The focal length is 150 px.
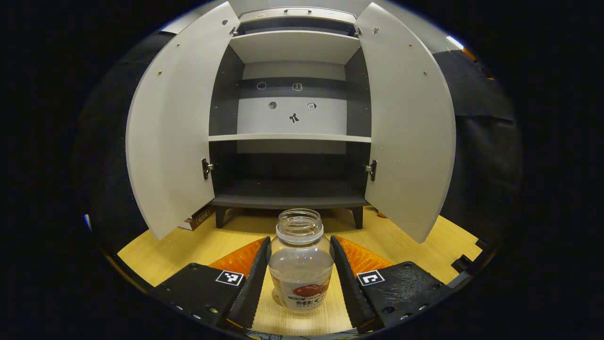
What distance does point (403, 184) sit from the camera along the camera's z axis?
235mm

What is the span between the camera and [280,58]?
1.592 feet

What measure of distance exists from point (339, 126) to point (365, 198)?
14.92 inches

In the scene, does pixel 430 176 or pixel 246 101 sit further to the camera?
pixel 246 101

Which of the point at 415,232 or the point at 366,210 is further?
the point at 366,210

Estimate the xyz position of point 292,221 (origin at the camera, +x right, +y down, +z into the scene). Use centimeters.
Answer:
(-0.7, 4.7, 12.0)

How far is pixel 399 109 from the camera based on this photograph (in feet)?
0.755

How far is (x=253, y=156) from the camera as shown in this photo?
0.585 metres

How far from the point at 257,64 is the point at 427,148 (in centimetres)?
72.1

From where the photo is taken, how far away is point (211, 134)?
1.177 ft

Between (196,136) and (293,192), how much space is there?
326 millimetres

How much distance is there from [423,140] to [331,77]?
56.2 centimetres

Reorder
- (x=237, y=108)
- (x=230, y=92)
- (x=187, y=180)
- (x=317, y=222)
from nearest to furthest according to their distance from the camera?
(x=317, y=222), (x=187, y=180), (x=230, y=92), (x=237, y=108)

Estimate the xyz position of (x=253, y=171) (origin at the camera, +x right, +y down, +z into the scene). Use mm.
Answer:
(-198, -1, 600)

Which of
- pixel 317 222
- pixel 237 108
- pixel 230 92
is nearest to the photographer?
pixel 317 222

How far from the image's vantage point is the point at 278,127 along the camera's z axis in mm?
586

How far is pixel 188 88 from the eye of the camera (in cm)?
20.4

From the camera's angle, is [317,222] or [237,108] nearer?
[317,222]

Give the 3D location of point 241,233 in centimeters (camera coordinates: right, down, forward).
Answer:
(-18.4, 21.7, 40.2)

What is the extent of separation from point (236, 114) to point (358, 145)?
19.16 inches

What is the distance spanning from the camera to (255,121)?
569 mm

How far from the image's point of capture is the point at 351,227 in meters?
0.451

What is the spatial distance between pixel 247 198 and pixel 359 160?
1.177 ft
